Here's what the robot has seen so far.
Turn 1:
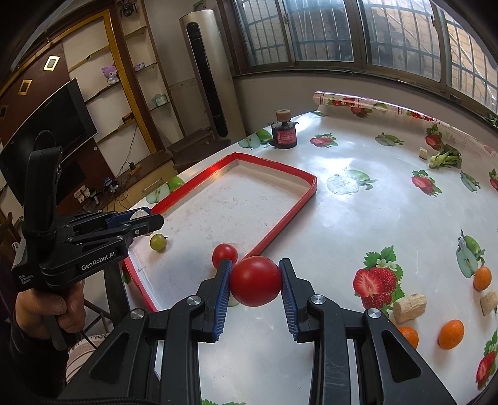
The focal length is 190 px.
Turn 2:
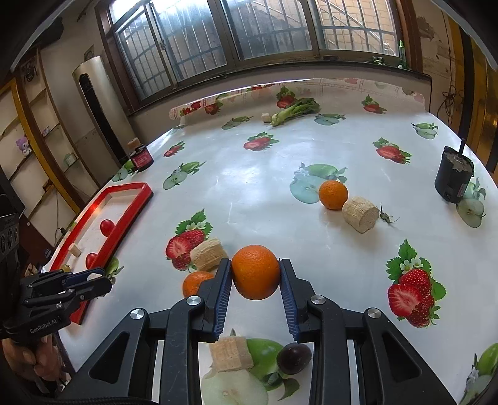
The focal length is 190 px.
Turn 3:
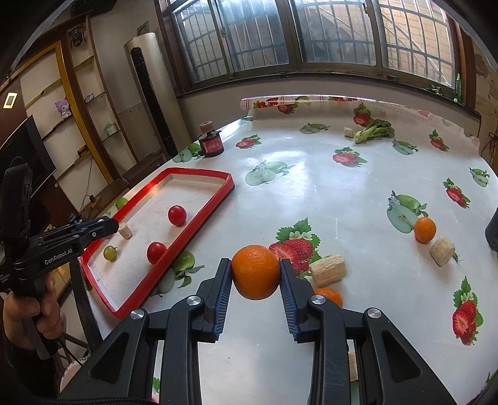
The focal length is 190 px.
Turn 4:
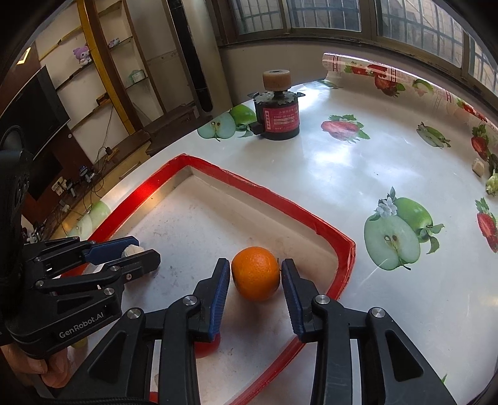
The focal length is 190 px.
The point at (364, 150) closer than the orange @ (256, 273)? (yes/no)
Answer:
no
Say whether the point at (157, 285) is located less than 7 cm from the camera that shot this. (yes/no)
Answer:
no
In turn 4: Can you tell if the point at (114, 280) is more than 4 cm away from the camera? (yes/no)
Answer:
yes
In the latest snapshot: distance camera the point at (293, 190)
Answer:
18.6 cm
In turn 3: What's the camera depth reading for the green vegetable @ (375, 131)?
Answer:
39.5 cm
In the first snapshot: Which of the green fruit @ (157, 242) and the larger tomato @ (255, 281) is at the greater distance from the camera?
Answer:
the green fruit
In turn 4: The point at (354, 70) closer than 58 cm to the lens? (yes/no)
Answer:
yes
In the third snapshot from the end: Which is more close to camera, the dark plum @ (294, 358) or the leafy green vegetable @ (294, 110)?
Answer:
the dark plum
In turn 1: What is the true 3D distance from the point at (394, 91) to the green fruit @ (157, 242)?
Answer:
144.2 cm
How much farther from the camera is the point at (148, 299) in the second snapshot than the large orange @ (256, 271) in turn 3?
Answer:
8.7 cm
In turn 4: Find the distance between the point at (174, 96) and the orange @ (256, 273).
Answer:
212.9 cm
